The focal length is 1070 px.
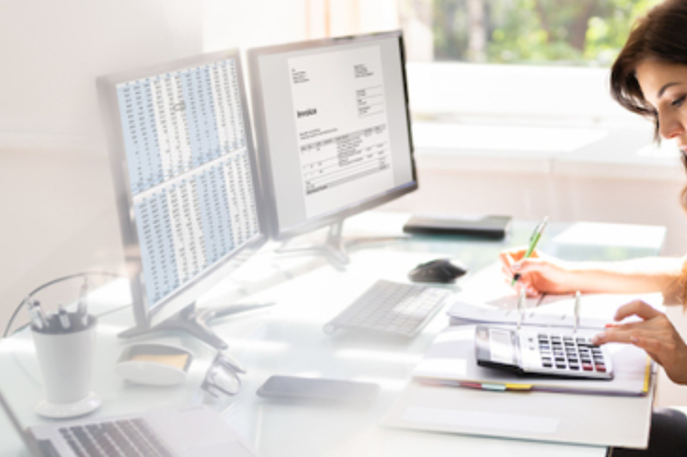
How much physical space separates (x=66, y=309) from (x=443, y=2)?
2299mm

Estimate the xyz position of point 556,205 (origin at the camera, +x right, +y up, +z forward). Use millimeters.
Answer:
(466, 49, 2331)

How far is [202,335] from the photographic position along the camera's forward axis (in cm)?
144

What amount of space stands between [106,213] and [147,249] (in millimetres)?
846

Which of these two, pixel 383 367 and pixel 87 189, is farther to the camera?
pixel 383 367

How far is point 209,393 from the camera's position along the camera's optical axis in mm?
1250

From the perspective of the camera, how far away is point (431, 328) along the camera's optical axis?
60.7 inches

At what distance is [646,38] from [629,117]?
1.26m

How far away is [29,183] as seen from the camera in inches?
14.3

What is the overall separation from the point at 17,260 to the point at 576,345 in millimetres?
1106

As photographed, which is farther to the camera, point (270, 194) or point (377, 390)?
point (270, 194)

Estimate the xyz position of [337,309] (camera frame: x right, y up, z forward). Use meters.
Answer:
(-0.01, -0.12, 1.62)

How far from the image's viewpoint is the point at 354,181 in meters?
1.89

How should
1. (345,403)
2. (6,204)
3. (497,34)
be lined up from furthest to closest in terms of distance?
(497,34) > (345,403) > (6,204)

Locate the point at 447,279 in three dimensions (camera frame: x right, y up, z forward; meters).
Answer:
(0.17, -0.08, 1.78)

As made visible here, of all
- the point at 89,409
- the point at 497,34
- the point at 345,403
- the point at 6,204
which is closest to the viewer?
the point at 6,204

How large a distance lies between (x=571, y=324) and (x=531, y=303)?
0.49 feet

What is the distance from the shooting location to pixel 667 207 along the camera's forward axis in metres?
2.27

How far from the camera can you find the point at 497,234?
2055 mm

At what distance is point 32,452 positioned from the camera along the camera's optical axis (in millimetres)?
758

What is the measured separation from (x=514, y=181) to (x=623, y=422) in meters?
1.22

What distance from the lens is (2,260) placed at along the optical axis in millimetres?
356
